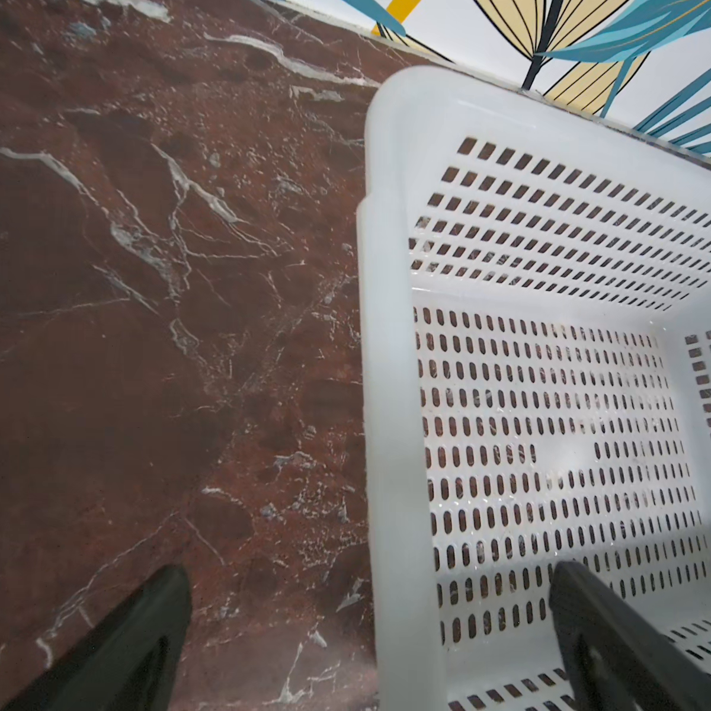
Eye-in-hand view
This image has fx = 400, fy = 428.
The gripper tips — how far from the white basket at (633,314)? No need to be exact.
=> 12 inches.
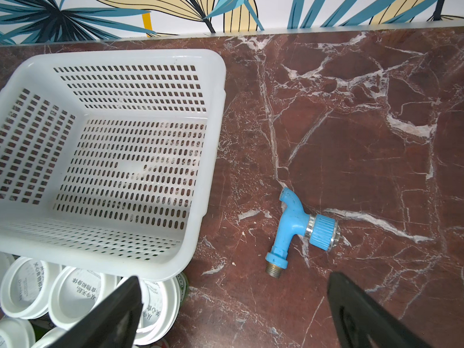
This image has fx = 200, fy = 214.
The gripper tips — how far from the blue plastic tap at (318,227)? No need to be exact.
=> 7 inches.
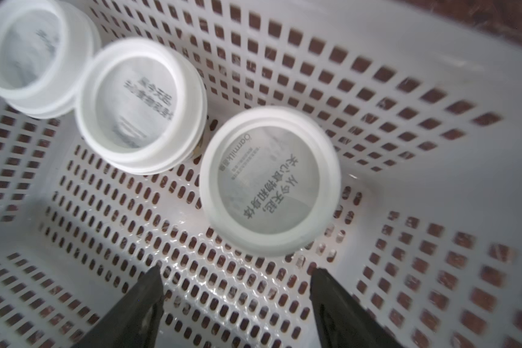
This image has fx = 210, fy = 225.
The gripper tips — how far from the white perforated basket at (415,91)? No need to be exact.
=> 4 inches.
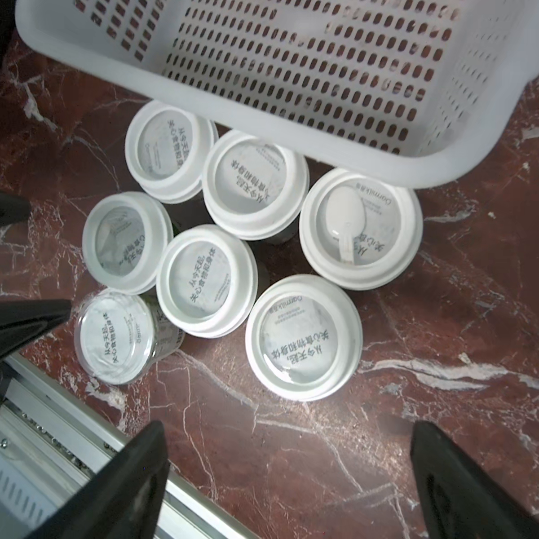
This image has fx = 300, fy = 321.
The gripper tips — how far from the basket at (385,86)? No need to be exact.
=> 10 inches.
